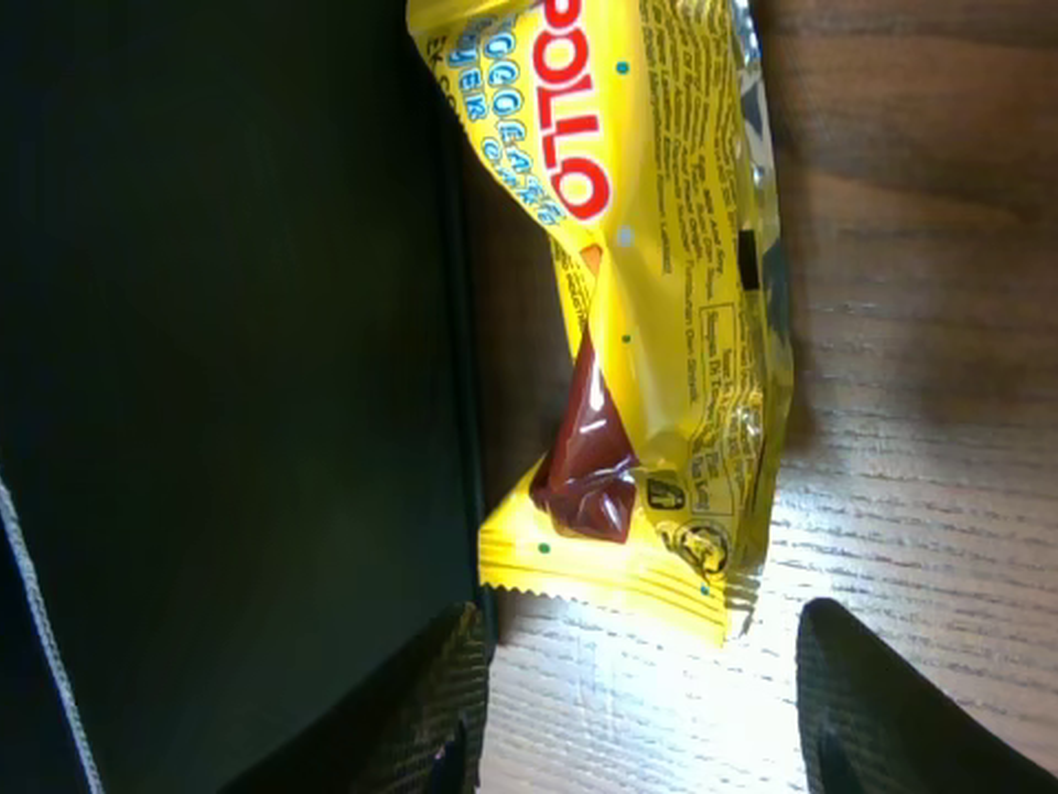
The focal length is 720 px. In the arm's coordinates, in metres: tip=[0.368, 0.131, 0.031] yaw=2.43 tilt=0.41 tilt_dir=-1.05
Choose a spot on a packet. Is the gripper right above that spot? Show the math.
Packet: at (602, 89)
Where the gripper would land: (673, 592)
Gap right in the picture: about -0.010 m
Gap up in the picture: about 0.071 m
Picture right, in the arm's axes = (cos(yaw), sin(yaw)) = (cos(2.43), sin(2.43)) = (-0.757, 0.653)
Picture up, in the arm's axes = (-sin(yaw), cos(yaw)) = (-0.653, -0.757)
Move = gap right * picture right + gap up * picture up = -0.010 * (-0.757, 0.653) + 0.071 * (-0.653, -0.757) = (-0.039, -0.060) m
Target = tip + move = (0.368, 0.131) + (-0.039, -0.060) = (0.329, 0.071) m
Length of the move = sqrt((-0.039)^2 + (-0.060)^2) = 0.072 m
Lined up (within 0.02 m)? 0.072 >= 0.02, so no
